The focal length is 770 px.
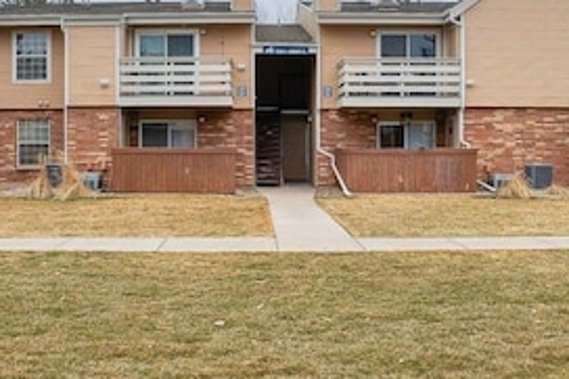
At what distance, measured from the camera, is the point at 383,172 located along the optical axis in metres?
21.9

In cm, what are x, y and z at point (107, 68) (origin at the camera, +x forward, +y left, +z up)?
(2279, 535, 367)

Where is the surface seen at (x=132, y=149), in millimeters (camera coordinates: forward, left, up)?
(21462, 4302, 1133)

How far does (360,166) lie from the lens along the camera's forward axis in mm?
21790

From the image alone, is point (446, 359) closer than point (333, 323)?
Yes

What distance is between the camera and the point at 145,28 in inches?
931

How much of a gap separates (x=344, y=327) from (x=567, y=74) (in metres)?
19.1

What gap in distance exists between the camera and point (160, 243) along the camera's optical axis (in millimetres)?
11951

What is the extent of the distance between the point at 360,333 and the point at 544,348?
1.46 meters

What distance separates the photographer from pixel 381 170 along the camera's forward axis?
21873mm

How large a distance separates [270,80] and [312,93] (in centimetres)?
259

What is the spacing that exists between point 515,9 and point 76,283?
730 inches

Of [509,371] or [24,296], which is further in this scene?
[24,296]

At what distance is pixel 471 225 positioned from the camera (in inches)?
574

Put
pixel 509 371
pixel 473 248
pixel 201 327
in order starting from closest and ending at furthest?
pixel 509 371
pixel 201 327
pixel 473 248

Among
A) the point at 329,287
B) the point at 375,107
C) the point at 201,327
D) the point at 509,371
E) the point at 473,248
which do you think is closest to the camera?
the point at 509,371

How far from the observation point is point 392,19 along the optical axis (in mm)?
23494

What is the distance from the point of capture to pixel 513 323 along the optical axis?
707 centimetres

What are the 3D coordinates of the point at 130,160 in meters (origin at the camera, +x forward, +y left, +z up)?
(21.53, 4.37, 0.84)

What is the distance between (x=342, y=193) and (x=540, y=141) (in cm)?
664

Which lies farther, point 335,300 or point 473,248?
point 473,248

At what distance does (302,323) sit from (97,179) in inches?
606

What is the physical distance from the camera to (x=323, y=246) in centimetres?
1188
